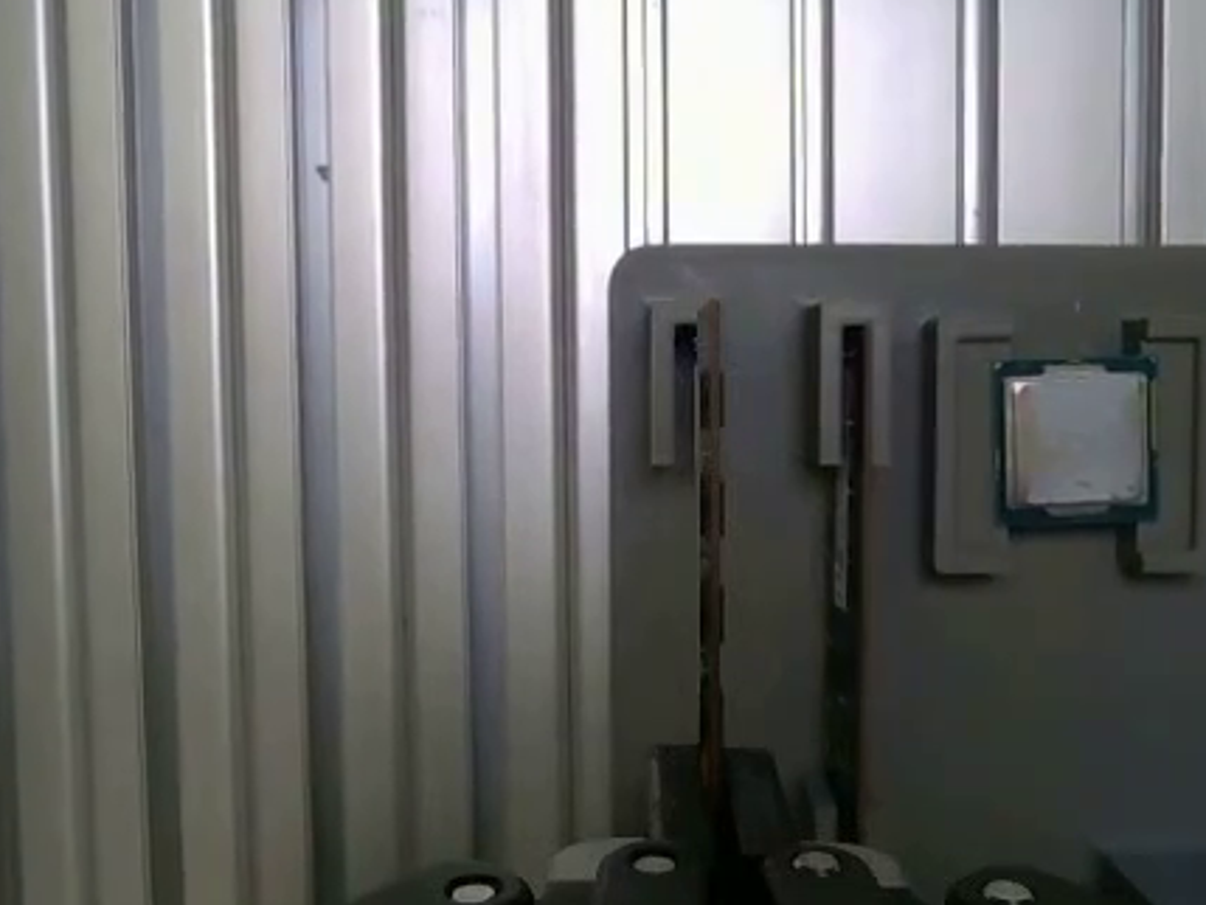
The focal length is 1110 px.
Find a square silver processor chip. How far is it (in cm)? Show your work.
Position in the image: (1075, 428)
Edge pixels: (1075, 363), (1075, 515)
Size in the image = 515 − 363 = 152 px
Actual size ≈ 3.4 cm
Distance from the camera = focal length × actual size / size in the image = 1110 × 3.4 / 152 = 24.8 cm
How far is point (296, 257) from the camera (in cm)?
26.2
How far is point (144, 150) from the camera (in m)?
0.26
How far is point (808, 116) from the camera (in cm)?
26.0
